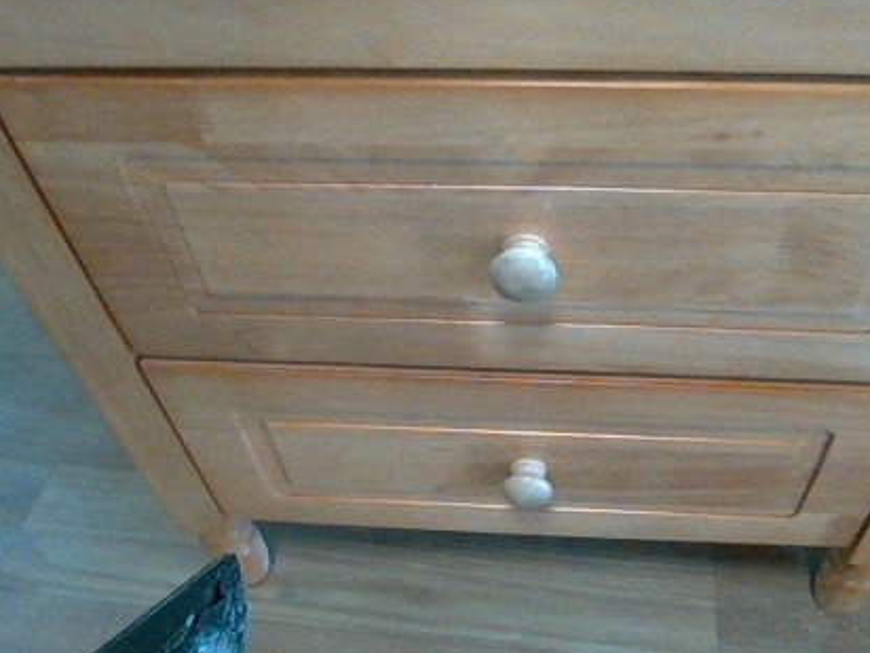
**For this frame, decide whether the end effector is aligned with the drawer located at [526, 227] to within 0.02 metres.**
nope

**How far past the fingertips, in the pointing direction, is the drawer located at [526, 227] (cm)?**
Estimated 23.1 centimetres.

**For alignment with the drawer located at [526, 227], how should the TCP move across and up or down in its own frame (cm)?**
It's 0.1 centimetres to the left and 3.7 centimetres down in the gripper's frame.

